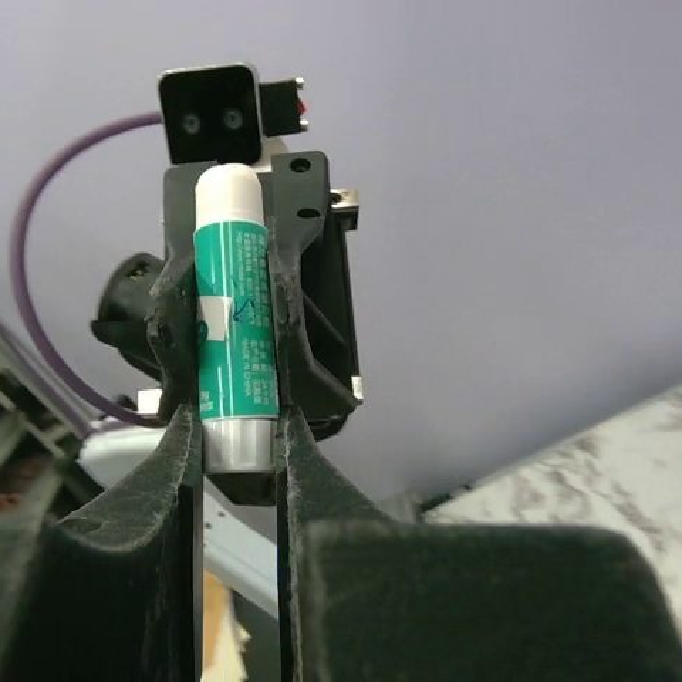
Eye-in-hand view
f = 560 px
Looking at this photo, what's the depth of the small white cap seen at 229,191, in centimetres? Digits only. 14.1
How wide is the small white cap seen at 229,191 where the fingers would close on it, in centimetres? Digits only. 1.7
